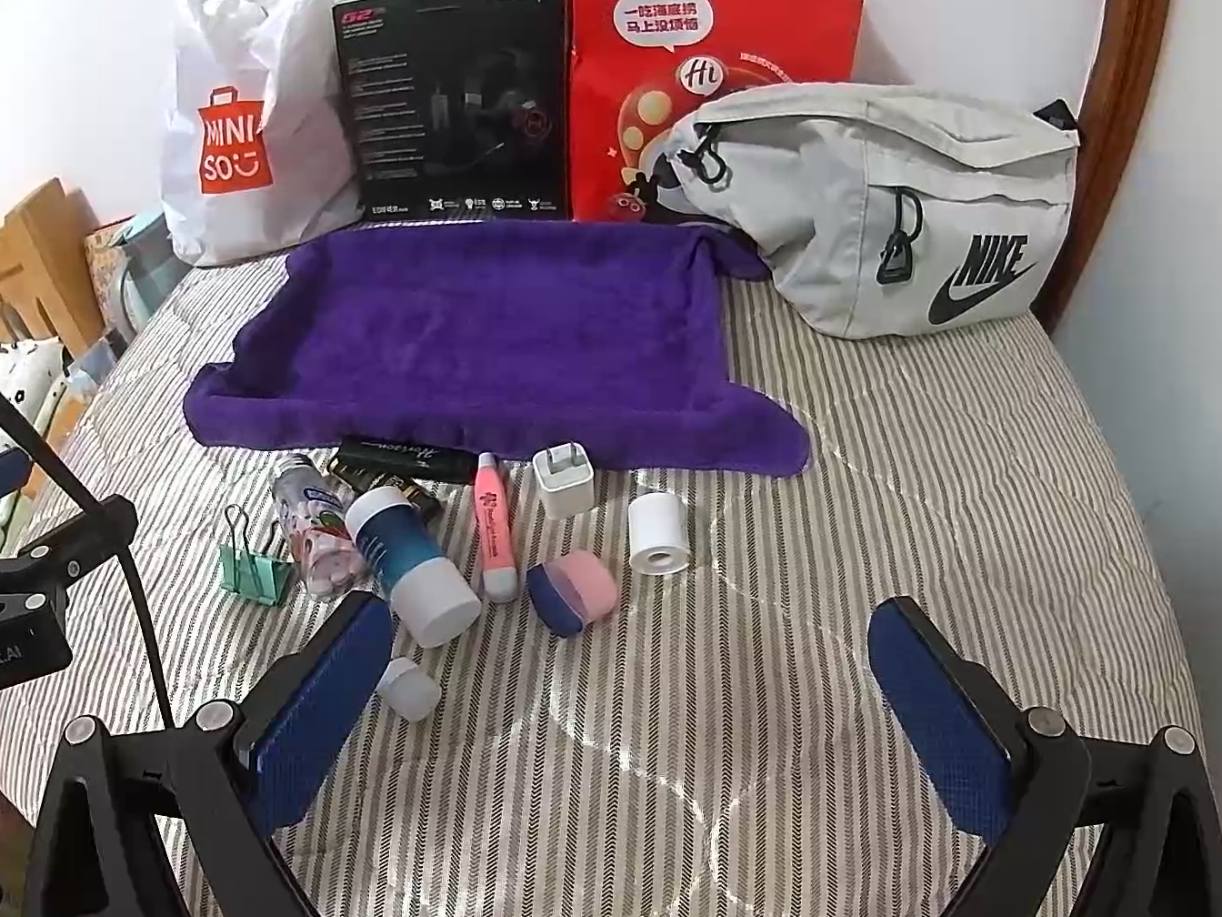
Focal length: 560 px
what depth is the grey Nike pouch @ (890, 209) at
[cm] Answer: about 31 cm
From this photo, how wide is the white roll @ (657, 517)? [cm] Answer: about 3 cm
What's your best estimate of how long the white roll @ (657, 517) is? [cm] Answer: about 4 cm
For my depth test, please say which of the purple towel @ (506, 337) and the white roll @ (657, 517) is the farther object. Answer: the purple towel
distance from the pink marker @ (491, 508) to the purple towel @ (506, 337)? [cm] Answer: about 14 cm
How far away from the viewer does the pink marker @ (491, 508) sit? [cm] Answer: about 28 cm
